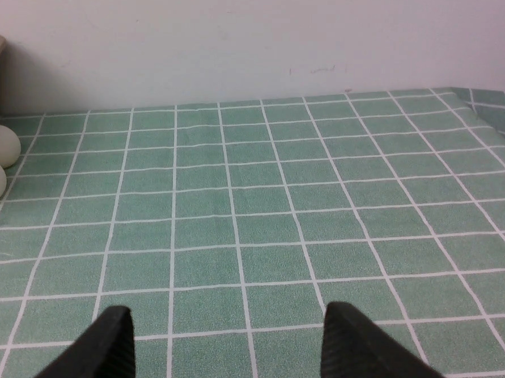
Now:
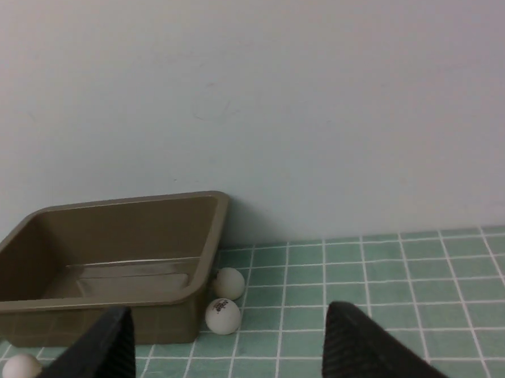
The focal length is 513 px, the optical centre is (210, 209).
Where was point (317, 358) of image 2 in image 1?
[102, 223]
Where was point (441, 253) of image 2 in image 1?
[260, 119]
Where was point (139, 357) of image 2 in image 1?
out of view
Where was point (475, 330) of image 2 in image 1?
[289, 187]
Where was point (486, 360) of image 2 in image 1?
[299, 215]
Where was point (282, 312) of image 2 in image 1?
[68, 179]
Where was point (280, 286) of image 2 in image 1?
[70, 153]
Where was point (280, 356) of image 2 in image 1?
[54, 224]
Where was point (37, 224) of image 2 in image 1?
out of view
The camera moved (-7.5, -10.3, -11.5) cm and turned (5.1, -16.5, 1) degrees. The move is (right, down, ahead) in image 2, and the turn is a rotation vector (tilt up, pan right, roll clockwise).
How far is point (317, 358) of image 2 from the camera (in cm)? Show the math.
Match in image 1: (102, 223)
Lens distortion: small
Without the rotation = (102, 223) rotated by (-5.1, 16.5, -1) degrees = (252, 269)
Shift in y = 269 - 358 = -89 px
Pixels from centre = 269 - 209 = 60 px
Depth = (focal length × move down - pixels from centre × move ahead) / shift = (513 × (-10.3) - 60 × (-11.5)) / (-89) = (-5283.9 - (-690)) / (-89) = -4593.9 / (-89) = 51.6 cm
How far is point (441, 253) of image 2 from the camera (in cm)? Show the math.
Match in image 1: (260, 119)
Lens distortion: small
Without the rotation = (260, 119) rotated by (-5.1, 16.5, -1) degrees = (415, 159)
Shift in y = 159 - 253 = -94 px
Pixels from centre = 159 - 209 = -50 px
Depth = (focal length × move down - pixels from centre × move ahead) / shift = (513 × (-10.3) - (-50) × (-11.5)) / (-94) = (-5283.9 - 575) / (-94) = -5858.9 / (-94) = 62.3 cm
